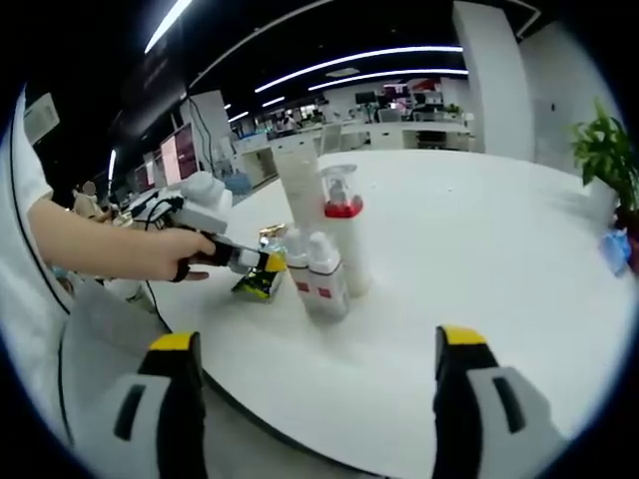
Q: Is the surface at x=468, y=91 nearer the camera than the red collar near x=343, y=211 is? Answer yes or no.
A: No.
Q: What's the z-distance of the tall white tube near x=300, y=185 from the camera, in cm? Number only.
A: 23.4
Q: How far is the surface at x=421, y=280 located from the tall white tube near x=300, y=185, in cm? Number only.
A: 20.7
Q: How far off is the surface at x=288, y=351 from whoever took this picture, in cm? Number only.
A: 22.1
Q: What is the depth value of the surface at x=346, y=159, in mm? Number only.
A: 981
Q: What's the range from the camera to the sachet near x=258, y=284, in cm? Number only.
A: 30.7
